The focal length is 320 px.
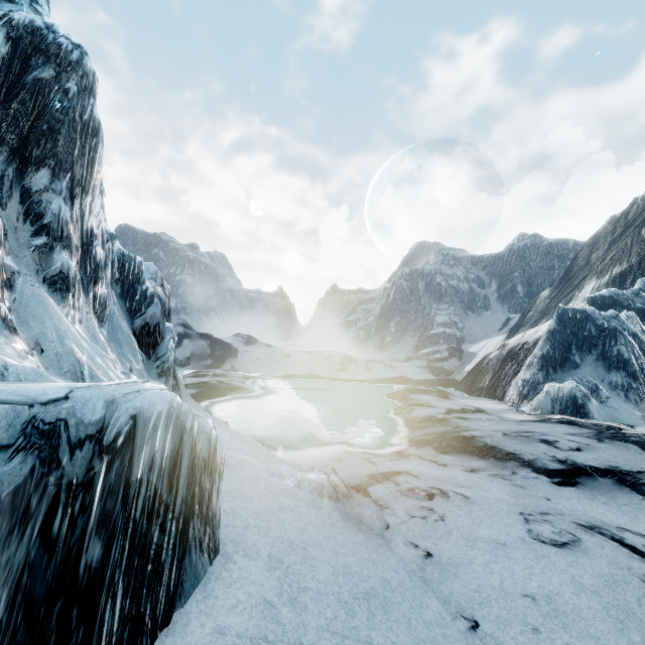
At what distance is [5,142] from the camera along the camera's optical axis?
5.65m

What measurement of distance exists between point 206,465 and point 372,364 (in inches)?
1607

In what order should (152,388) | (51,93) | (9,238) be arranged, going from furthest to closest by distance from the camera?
(51,93)
(9,238)
(152,388)

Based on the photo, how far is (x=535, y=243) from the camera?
69312mm

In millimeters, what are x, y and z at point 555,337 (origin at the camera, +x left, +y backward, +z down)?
(-16684, -23062, 1045)

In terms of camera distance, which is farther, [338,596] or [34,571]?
[338,596]

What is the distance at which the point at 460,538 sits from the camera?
5.40m

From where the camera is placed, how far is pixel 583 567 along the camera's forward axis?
484 centimetres

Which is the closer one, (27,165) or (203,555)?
(203,555)

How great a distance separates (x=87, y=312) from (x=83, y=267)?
1.00 m

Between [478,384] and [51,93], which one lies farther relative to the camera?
[478,384]

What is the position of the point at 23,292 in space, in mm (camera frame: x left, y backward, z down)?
(4340, -4684, -432)

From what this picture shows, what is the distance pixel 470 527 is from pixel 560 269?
73875mm

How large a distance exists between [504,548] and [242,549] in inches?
175

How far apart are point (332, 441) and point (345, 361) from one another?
94.6 feet

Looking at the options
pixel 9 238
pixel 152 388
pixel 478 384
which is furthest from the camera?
pixel 478 384

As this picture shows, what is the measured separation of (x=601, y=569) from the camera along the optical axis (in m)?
4.80

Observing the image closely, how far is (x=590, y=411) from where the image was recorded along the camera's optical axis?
57.6ft

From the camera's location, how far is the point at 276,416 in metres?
16.5

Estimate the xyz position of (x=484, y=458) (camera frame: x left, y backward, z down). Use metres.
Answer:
(-5.03, -10.02, 4.21)

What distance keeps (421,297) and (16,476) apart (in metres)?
70.7

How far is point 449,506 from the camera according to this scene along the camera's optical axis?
647 cm

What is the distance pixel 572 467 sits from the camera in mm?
8883
